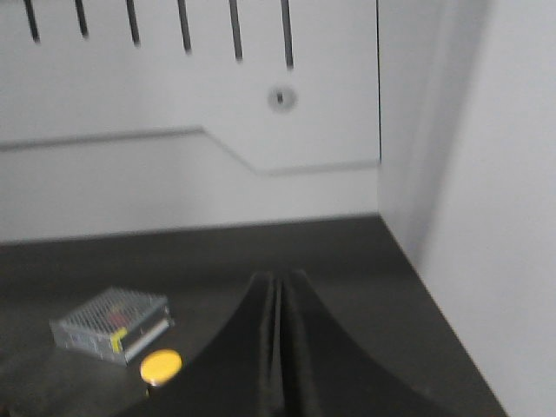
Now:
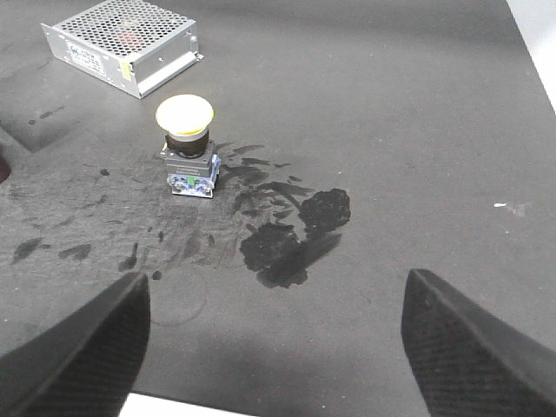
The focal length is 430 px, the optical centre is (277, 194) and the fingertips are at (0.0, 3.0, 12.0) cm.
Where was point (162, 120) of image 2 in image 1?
[145, 376]
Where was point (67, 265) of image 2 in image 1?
out of view
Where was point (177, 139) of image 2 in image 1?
[156, 388]
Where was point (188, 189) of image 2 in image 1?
out of view
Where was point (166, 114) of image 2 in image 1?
[148, 369]
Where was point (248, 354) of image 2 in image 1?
out of view
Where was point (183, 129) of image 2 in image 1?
[160, 378]
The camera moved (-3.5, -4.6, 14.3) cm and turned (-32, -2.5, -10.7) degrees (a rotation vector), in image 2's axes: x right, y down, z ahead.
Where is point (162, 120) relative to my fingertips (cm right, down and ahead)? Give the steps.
Match in image 1: (145, 376)
Lens distortion: small, but the point shifts too little to triangulate reliably
Estimated depth ≈ 29.3 cm
Right of the camera = (x − centre x) × depth ÷ focal length = (162 − 277) × 29.3 ÷ 430 = -7.8 cm
Down from the camera = (y − centre y) × depth ÷ focal length = (120 − 194) × 29.3 ÷ 430 = -5.0 cm
From the fingertips = (right, down, depth) − fingertips = (-7.8, -5.0, 29.3) − (0.0, 3.0, 12.0) = (-7.8, -8.0, 17.3) cm
Between the fingers? no
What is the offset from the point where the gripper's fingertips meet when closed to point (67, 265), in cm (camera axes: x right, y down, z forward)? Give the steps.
Match in image 1: out of view, so can't triangulate
Estimated depth ≈ 30.0 cm
Right of the camera ≈ -14.5 cm
Down from the camera ≈ 4.9 cm
From the fingertips = (right, down, depth) − fingertips = (-14.5, 4.9, 30.0) − (0.0, 3.0, 12.0) = (-14.5, 1.9, 18.0) cm
Between the fingers? no
